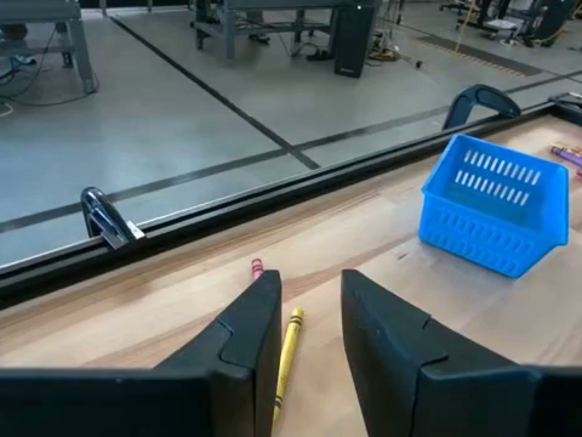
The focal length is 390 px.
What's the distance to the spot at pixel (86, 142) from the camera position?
Somewhere near 2.146 m.
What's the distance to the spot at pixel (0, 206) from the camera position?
Somewhere near 1.637 m.
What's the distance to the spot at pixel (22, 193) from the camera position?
Somewhere near 1.729 m.
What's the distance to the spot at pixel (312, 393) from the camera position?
Somewhere near 0.242 m.
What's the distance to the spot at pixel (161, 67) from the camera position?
Somewhere near 3.247 m.
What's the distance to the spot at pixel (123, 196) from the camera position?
Somewhere near 1.802 m.
